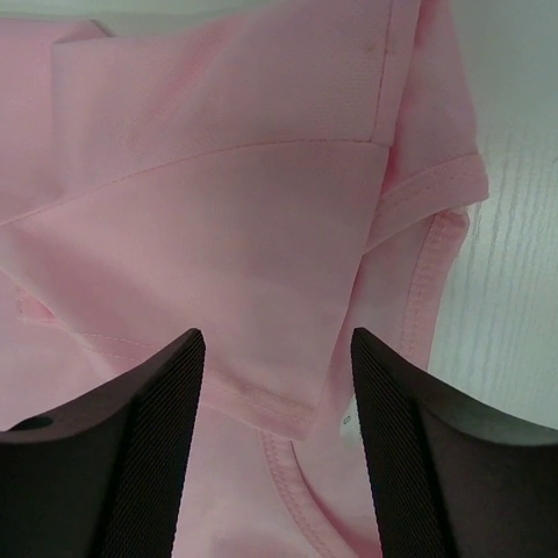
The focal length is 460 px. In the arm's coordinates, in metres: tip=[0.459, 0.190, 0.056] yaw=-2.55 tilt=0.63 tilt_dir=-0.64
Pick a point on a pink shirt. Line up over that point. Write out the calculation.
Pink shirt: pixel (198, 174)
Where the gripper would land: (297, 304)
Error right in the picture ~ -0.036 m
Error up in the picture ~ 0.051 m
Picture right, in the arm's axes = (cos(yaw), sin(yaw)) = (cos(-2.55), sin(-2.55)) = (-0.830, -0.558)
Picture up, in the arm's axes = (-sin(yaw), cos(yaw)) = (0.558, -0.830)
Move = error right * picture right + error up * picture up = -0.036 * (-0.830, -0.558) + 0.051 * (0.558, -0.830) = (0.058, -0.022) m
Goal = tip + move = (0.459, 0.190) + (0.058, -0.022) = (0.517, 0.168) m
Length of the move = sqrt(0.058**2 + (-0.022)**2) = 0.062 m
Lined up to begin with (within 0.02 m)? 0.062 >= 0.02, so no
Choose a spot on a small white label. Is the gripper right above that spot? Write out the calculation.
Small white label: pixel (348, 424)
Where the gripper would land: (297, 304)
Error right in the picture ~ 0.022 m
Error up in the picture ~ -0.055 m
Picture right, in the arm's axes = (cos(yaw), sin(yaw)) = (cos(-2.55), sin(-2.55)) = (-0.830, -0.558)
Picture up, in the arm's axes = (-sin(yaw), cos(yaw)) = (0.558, -0.830)
Move = error right * picture right + error up * picture up = 0.022 * (-0.830, -0.558) + (-0.055) * (0.558, -0.830) = (-0.049, 0.033) m
Goal = tip + move = (0.459, 0.190) + (-0.049, 0.033) = (0.410, 0.223) m
Length of the move = sqrt((-0.049)**2 + 0.033**2) = 0.059 m
Lined up (within 0.02 m)? 0.059 >= 0.02, so no
